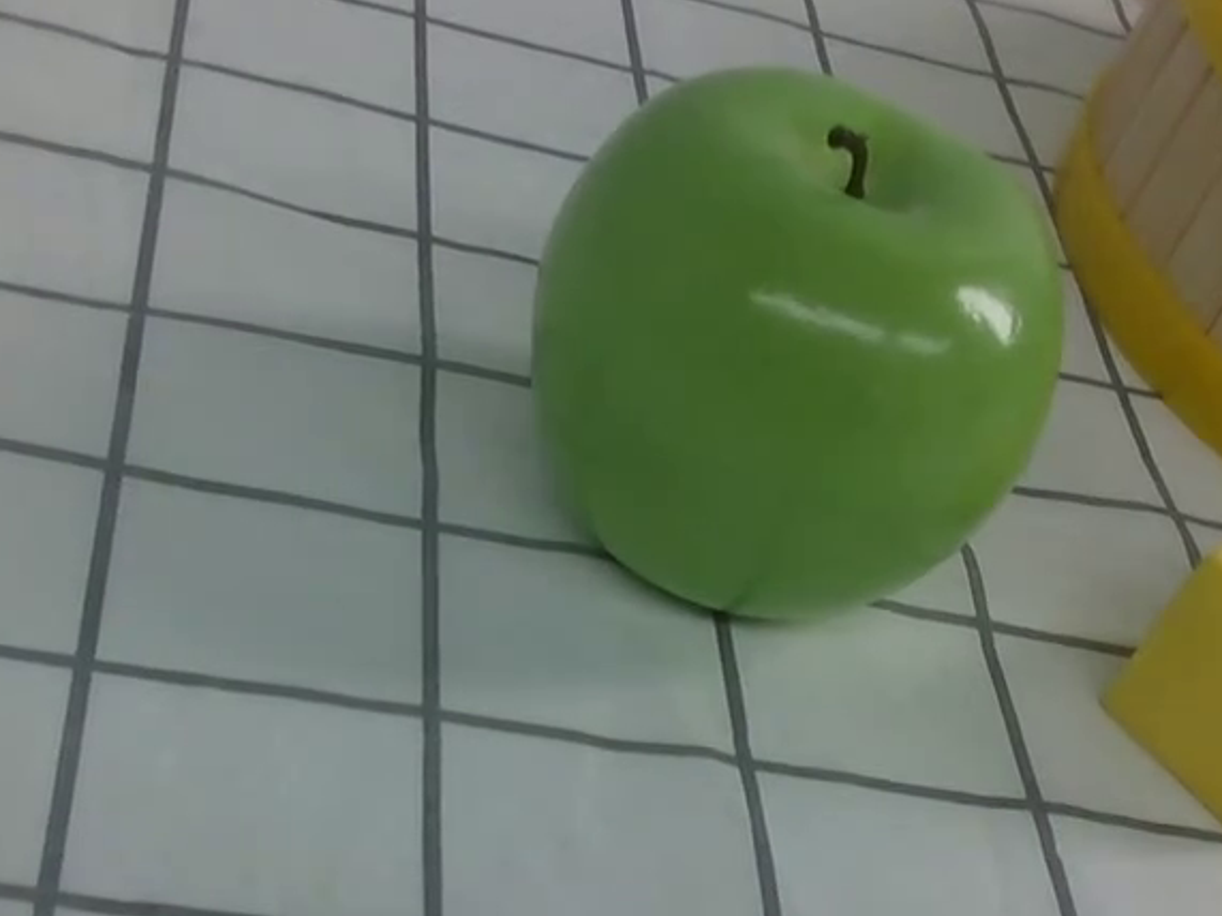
Would the green apple make it through a 10 cm-wide passage?

Yes.

